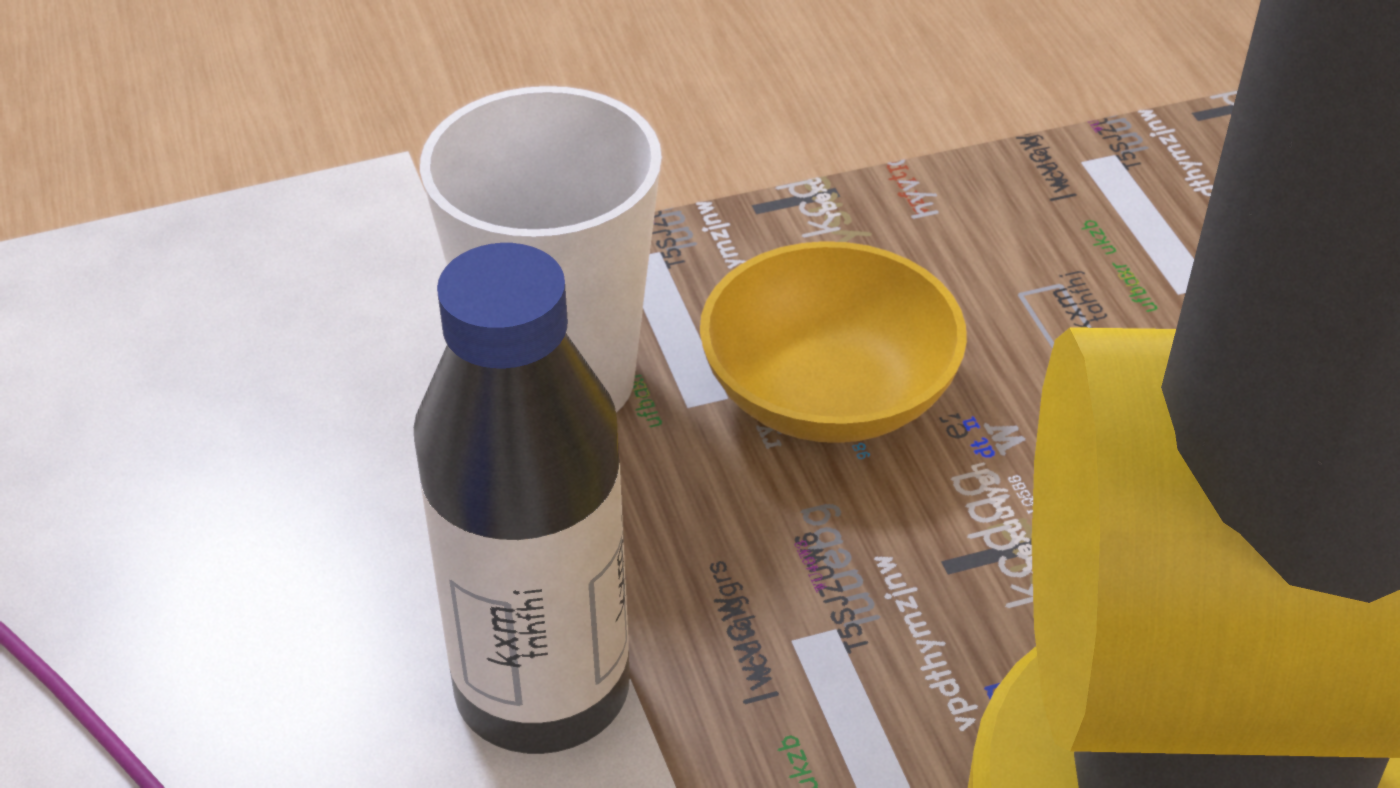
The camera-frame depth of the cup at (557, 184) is 638 millimetres.
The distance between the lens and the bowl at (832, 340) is 669 millimetres.
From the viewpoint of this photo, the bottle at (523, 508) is 481 millimetres away.
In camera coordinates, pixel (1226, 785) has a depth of 449 millimetres.
